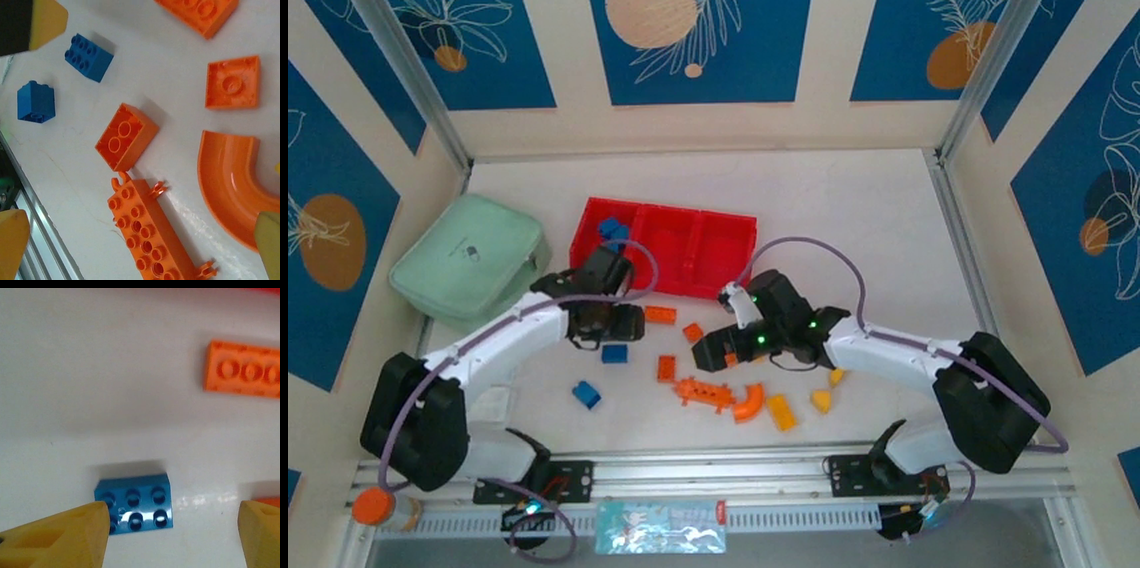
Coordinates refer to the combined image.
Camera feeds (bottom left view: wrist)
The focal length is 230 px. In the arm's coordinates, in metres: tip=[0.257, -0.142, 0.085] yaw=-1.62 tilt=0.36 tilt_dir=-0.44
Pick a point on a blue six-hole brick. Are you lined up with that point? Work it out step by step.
Blue six-hole brick: pixel (135, 502)
Going straight down, the gripper lands at: (158, 465)
Offset right in the picture: about -0.016 m
Offset up in the picture: about -0.019 m
Picture right, in the arm's axes = (cos(yaw), sin(yaw)) = (cos(-1.62), sin(-1.62)) = (-0.049, -0.999)
Picture up, in the arm's axes = (-sin(yaw), cos(yaw)) = (0.999, -0.049)
Move = offset right * picture right + offset up * picture up = -0.016 * (-0.049, -0.999) + (-0.019) * (0.999, -0.049) = (-0.018, 0.017) m
Goal = tip + move = (0.257, -0.142) + (-0.018, 0.017) = (0.239, -0.125) m
Length of the move = sqrt((-0.018)^2 + 0.017^2) = 0.025 m
Lined up (within 0.02 m)? 0.025 >= 0.02, so no
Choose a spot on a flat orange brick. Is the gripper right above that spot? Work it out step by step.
Flat orange brick: pixel (253, 370)
Going straight down, the gripper lands at: (158, 465)
Offset right in the picture: about 0.065 m
Offset up in the picture: about 0.065 m
Picture right, in the arm's axes = (cos(yaw), sin(yaw)) = (cos(-1.62), sin(-1.62)) = (-0.049, -0.999)
Picture up, in the arm's axes = (-sin(yaw), cos(yaw)) = (0.999, -0.049)
Move = offset right * picture right + offset up * picture up = 0.065 * (-0.049, -0.999) + 0.065 * (0.999, -0.049) = (0.062, -0.068) m
Goal = tip + move = (0.257, -0.142) + (0.062, -0.068) = (0.319, -0.210) m
Length of the move = sqrt(0.062^2 + (-0.068)^2) = 0.092 m
Lined up (within 0.02 m)? 0.092 >= 0.02, so no
